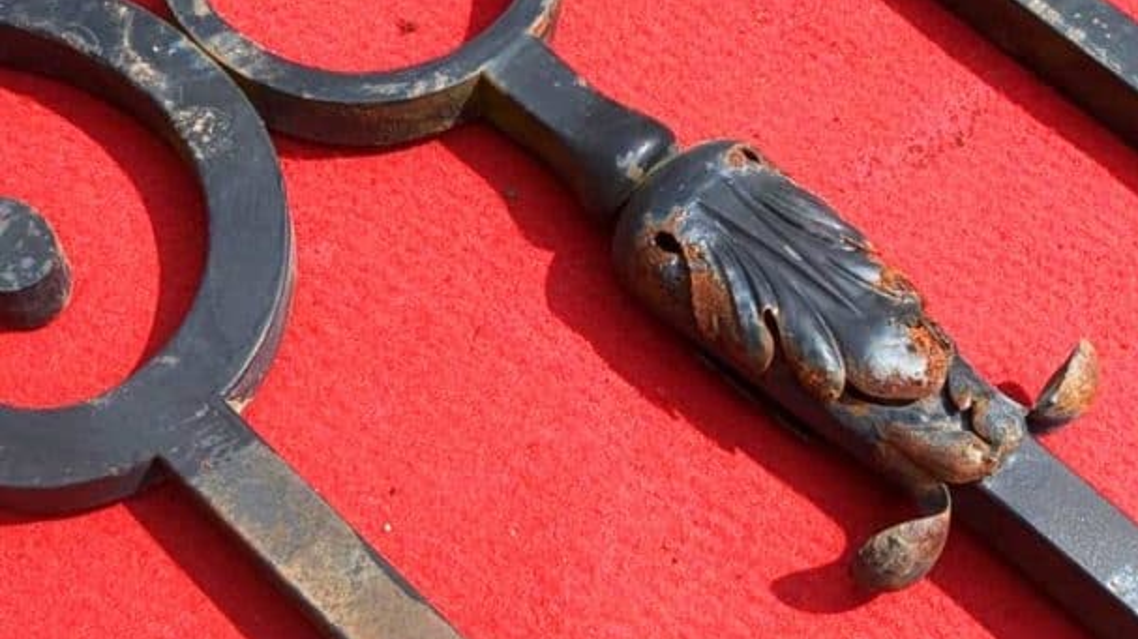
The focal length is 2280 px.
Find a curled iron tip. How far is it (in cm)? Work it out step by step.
Position in the image: (906, 546)
Endpoints: (861, 587), (949, 505)
Size in pixels = √((949 - 861)² + (587 - 505)²) = 120 px
Physical size ≈ 3.0 cm
Depth = focal length · physical size / size in pixels = 2280 · 3.0 / 120 = 57.0 cm
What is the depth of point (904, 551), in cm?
56.4
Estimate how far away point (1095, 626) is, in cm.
58.4
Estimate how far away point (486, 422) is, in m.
0.60
